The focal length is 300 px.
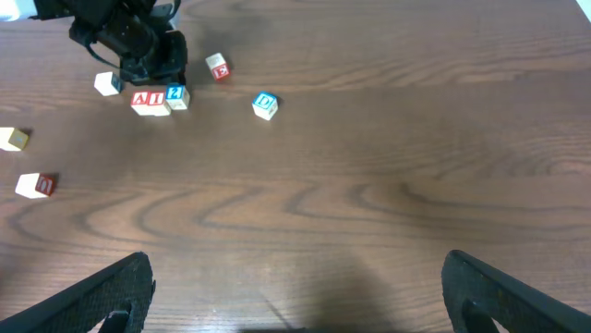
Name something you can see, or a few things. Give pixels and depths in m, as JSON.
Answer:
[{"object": "cube", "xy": [141, 100], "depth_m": 0.516}]

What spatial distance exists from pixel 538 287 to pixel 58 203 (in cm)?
70.2

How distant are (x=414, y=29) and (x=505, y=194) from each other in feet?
1.14

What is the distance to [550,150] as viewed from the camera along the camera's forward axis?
0.45 metres

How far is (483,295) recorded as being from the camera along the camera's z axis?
7.2 cm

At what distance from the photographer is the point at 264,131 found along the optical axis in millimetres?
504

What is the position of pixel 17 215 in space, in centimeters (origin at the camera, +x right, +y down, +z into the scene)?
(-44.2, 8.1, 47.6)

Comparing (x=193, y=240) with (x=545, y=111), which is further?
(x=545, y=111)

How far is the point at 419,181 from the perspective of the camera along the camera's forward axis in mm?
446

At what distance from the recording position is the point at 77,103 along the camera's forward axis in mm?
564

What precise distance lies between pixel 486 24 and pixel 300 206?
50.2 cm

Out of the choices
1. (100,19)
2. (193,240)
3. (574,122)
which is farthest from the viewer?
(574,122)

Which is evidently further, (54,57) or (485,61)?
(54,57)

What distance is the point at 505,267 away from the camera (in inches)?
15.25

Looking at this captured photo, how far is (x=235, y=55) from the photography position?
0.58 m

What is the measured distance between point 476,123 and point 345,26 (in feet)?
1.00

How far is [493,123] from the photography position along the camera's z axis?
0.48 metres

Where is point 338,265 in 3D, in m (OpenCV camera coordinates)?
(0.062, 0.136, 0.406)
